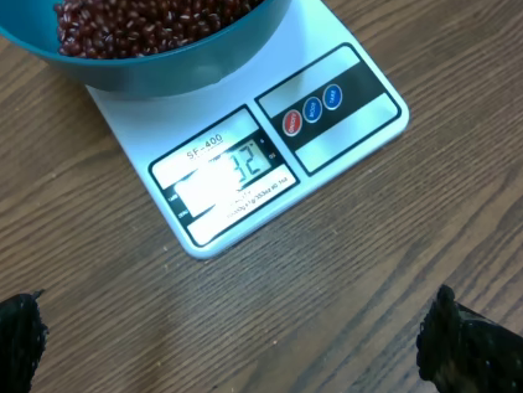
the white scale at (129,119) left-right offset from the gripper axis - 6.5 cm to the left
end effector to the white scale at (129,119) axial - 15.8 cm
the display at (237,175) forward offset from fingertips along the approach axis - 13.3 cm
